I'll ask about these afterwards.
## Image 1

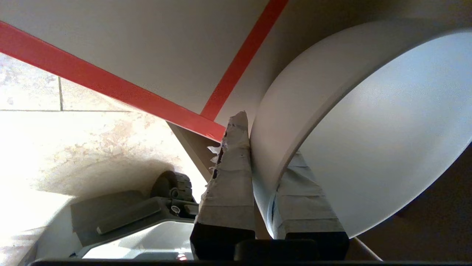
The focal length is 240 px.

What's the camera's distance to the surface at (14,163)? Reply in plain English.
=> The depth at the surface at (14,163) is 53.4 cm.
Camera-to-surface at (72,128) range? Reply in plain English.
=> From the look of it, the surface at (72,128) is 56.2 cm from the camera.
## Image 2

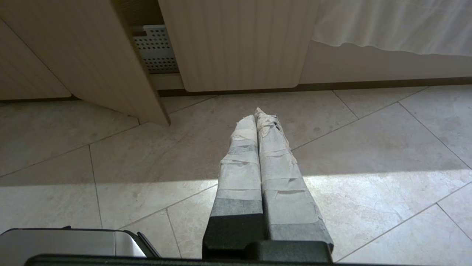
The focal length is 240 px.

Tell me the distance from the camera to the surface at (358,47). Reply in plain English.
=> The camera sees the surface at (358,47) at a depth of 75.5 cm.
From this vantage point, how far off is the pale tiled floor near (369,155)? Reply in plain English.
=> Measured from the camera, the pale tiled floor near (369,155) is 78.8 cm away.
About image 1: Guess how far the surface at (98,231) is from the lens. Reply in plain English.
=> The surface at (98,231) lies at roughly 48.3 cm from the camera.
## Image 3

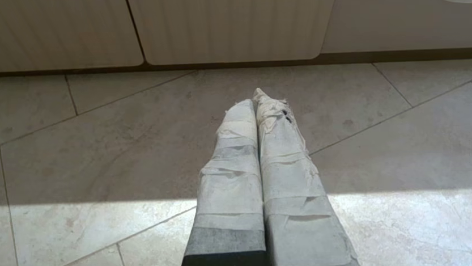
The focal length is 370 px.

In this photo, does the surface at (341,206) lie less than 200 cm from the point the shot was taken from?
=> Yes.
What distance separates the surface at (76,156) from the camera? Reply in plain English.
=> In camera coordinates, the surface at (76,156) has a depth of 81.8 cm.
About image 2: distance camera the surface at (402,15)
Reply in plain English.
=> From where the picture was taken, the surface at (402,15) is about 66.2 cm away.
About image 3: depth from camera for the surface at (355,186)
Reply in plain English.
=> The z-distance from the camera to the surface at (355,186) is 77.3 cm.
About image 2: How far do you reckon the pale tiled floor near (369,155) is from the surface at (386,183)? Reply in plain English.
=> distance from the pale tiled floor near (369,155) to the surface at (386,183) is roughly 9.9 cm
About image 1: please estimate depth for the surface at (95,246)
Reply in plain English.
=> The distance between the lens and the surface at (95,246) is 46.0 cm.
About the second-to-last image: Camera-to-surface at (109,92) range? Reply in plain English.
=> From where the picture was taken, the surface at (109,92) is about 78.0 cm away.
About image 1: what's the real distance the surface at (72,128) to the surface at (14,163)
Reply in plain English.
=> The estimated distance from the surface at (14,163) to the surface at (72,128) is 13.9 cm.
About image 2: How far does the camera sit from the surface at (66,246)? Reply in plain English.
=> The surface at (66,246) has a depth from the camera of 43.3 cm.
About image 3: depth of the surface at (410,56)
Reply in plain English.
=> Relative to the camera, the surface at (410,56) sits at a depth of 93.4 cm.
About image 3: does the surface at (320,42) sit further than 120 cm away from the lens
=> No.
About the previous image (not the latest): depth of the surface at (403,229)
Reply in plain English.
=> The range from the camera to the surface at (403,229) is 66.6 cm.
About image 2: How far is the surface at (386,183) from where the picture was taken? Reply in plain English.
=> The estimated depth of the surface at (386,183) from the camera is 73.7 cm.
